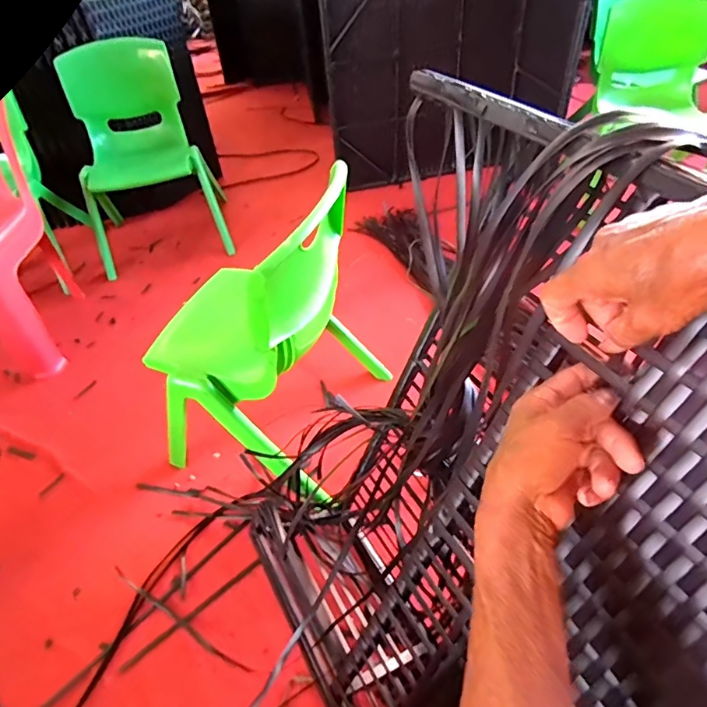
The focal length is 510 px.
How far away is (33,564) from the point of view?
2.940 ft

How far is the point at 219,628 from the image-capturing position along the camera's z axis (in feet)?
2.56

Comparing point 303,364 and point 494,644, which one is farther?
point 303,364

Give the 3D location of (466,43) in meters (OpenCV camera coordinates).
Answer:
(0.321, -0.885, 1.451)

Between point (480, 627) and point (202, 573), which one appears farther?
point (202, 573)

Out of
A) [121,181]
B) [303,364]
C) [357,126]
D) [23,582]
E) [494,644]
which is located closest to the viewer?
[494,644]

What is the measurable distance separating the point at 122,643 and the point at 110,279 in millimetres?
999

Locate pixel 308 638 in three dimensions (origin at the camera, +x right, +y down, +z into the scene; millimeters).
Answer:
(-59, 373, 666)

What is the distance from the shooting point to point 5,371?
1231 millimetres

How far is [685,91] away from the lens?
146.0 cm

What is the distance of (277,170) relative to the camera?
2.00 meters

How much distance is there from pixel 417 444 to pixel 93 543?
652 mm

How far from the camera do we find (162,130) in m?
1.49

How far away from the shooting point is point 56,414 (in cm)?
113.5

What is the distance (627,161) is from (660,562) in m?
0.25

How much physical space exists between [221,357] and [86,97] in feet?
3.46

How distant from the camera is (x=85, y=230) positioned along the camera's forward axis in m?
1.58

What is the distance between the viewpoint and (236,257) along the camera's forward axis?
153.2cm

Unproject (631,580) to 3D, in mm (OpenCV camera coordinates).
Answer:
(180, 147, 330)

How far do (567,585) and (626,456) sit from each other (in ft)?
0.41

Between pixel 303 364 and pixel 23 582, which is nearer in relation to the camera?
pixel 23 582

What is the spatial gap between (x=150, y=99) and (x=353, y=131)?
1.955ft

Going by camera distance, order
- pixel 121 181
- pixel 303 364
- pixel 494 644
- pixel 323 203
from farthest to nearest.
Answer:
pixel 121 181 → pixel 303 364 → pixel 323 203 → pixel 494 644
